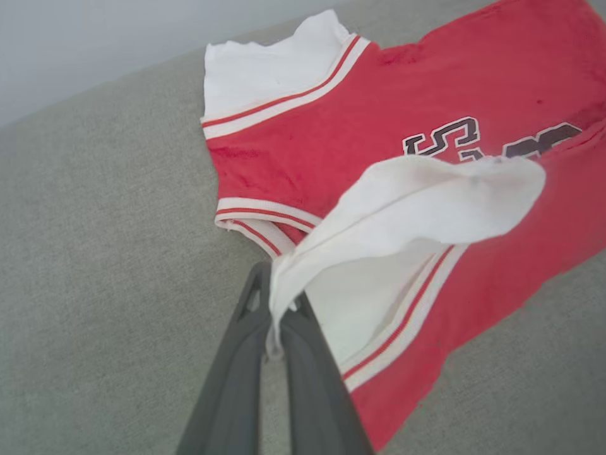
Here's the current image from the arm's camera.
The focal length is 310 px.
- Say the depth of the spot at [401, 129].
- 10.3 inches from the camera.
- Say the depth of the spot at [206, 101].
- 10.5 inches from the camera.
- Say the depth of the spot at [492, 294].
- 8.3 inches from the camera.
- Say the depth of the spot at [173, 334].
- 8.2 inches from the camera.
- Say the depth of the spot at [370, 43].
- 11.4 inches from the camera.
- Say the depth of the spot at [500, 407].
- 8.0 inches from the camera.
